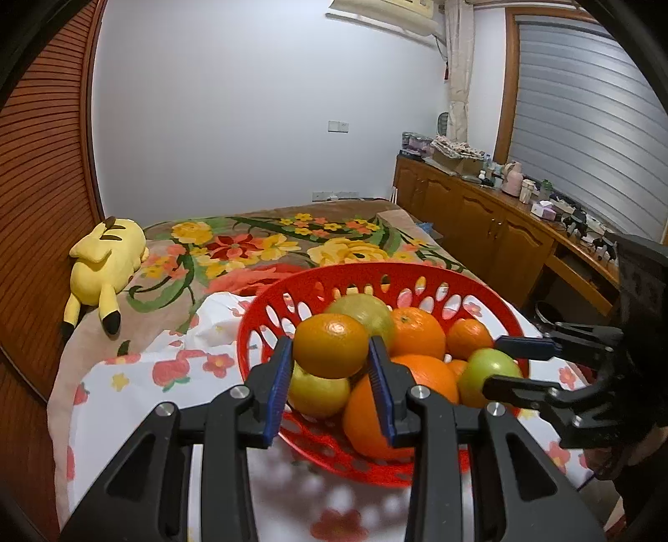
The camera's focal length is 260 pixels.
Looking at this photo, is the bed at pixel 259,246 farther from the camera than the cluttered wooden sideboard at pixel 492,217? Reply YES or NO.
NO
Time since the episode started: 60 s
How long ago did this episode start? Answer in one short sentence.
The episode started 60 seconds ago.
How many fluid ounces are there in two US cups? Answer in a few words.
16 fluid ounces
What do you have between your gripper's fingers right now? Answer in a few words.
An orange fruit
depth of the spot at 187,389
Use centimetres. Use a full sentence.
From the lens, the spot at 187,389 is about 22.1 cm away.
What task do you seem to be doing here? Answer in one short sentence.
I seem to be picking fruit out of a basket or putting it in.
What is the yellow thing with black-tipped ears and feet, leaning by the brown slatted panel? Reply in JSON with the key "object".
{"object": "plush toy"}
